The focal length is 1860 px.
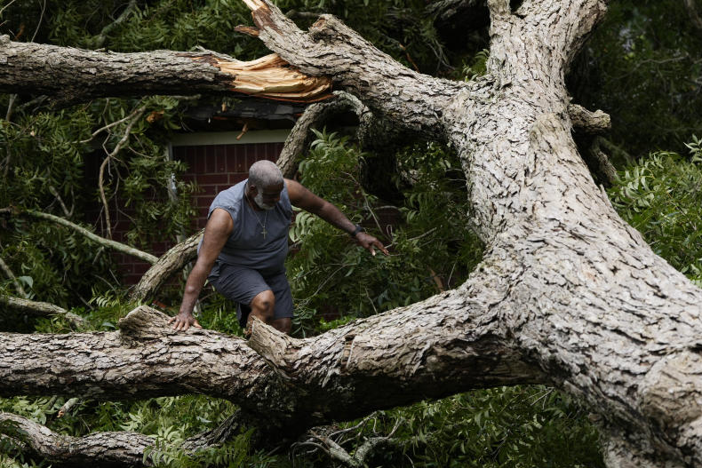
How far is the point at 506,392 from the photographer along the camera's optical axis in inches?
390

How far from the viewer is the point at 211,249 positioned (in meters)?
10.7

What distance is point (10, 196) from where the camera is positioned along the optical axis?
1693 centimetres

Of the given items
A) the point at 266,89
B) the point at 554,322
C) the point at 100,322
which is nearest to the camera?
the point at 554,322

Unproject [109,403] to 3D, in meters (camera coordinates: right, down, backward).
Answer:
(-1.72, 1.21, -13.27)

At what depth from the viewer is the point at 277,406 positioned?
9.17 metres

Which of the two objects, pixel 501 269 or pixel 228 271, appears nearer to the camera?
pixel 501 269

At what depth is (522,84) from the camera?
10541 millimetres

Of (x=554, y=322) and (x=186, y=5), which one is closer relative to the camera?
(x=554, y=322)

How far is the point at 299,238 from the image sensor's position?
1390 cm

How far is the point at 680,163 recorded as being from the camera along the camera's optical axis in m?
12.3

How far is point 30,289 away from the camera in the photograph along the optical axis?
53.1 ft

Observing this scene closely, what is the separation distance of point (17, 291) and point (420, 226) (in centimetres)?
438

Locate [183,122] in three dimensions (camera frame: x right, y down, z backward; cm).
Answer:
(-160, -106, -1777)

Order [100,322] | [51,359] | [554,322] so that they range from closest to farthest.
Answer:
[554,322] → [51,359] → [100,322]

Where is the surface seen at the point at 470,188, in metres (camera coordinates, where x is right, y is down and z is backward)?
(0.61, -0.23, -9.50)

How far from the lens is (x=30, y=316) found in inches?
630

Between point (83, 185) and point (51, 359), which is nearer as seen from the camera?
point (51, 359)

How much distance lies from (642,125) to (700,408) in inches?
582

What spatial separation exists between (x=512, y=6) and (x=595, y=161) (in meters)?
4.14

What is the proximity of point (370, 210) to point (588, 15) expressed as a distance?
8.62ft

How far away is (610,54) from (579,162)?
1176 cm

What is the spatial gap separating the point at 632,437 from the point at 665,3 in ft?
49.4
